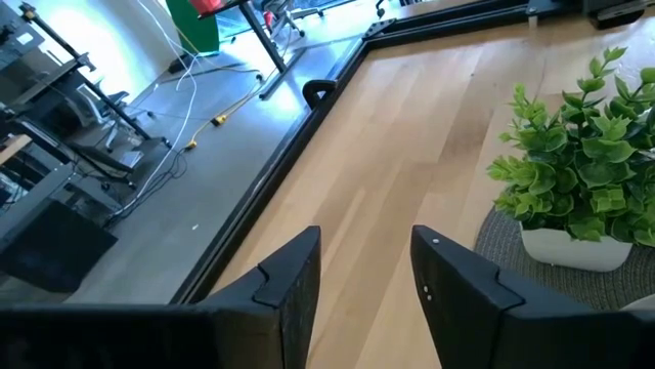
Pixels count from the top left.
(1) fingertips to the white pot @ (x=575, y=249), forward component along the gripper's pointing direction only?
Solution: 4.7 in
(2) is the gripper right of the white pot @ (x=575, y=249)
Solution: No
